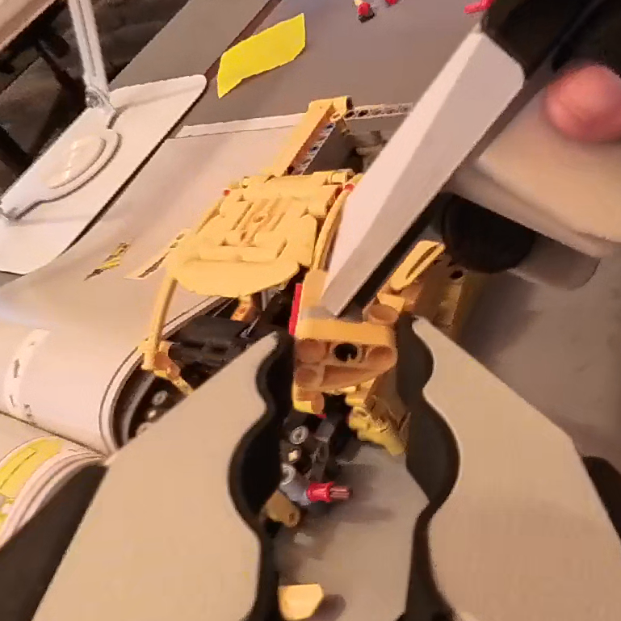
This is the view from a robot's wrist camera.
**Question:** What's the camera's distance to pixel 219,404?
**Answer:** 10.6 centimetres

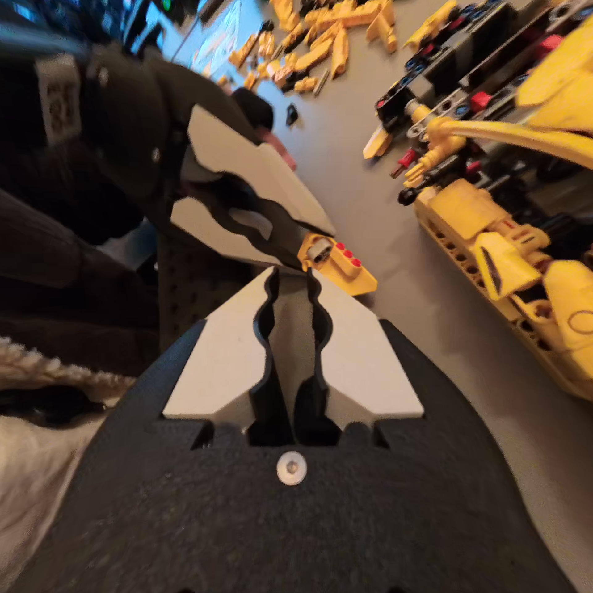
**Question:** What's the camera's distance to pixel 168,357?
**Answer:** 7.9 centimetres

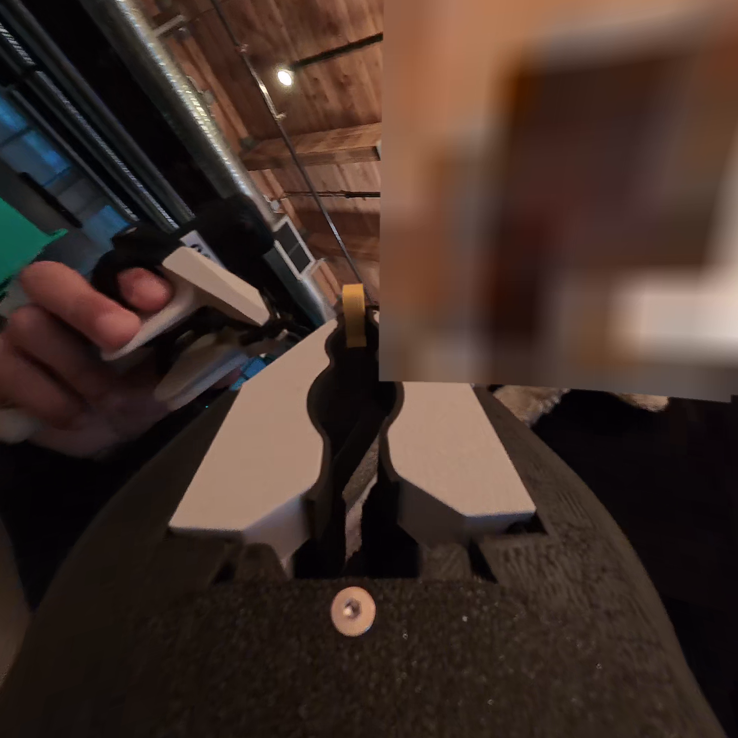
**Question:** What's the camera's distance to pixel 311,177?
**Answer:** 407.8 centimetres

